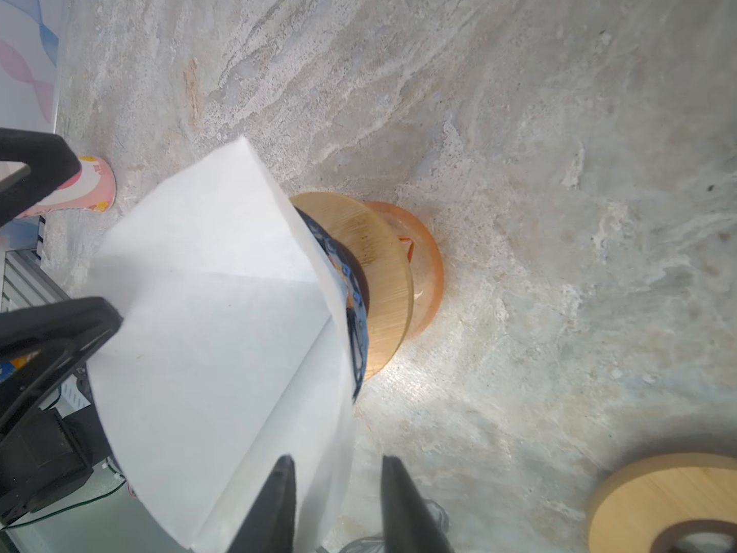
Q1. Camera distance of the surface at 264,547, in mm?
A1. 62 millimeters

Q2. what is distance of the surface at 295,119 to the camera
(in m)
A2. 0.277 meters

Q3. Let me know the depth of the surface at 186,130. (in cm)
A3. 31.6 centimeters

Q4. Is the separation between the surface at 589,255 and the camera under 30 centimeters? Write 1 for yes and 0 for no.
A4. 1

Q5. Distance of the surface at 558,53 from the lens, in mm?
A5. 214 millimeters

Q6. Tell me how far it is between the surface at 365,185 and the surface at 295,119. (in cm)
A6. 8.0 centimeters

